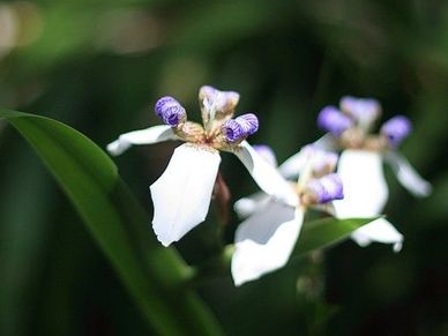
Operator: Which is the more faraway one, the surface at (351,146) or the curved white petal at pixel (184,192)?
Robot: The surface at (351,146) is further away.
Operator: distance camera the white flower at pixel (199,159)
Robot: Close to 396 mm.
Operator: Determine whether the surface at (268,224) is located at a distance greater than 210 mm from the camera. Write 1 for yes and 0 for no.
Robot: 1
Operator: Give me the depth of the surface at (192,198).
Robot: Somewhere near 385 mm.
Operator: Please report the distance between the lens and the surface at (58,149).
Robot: Close to 410 mm.
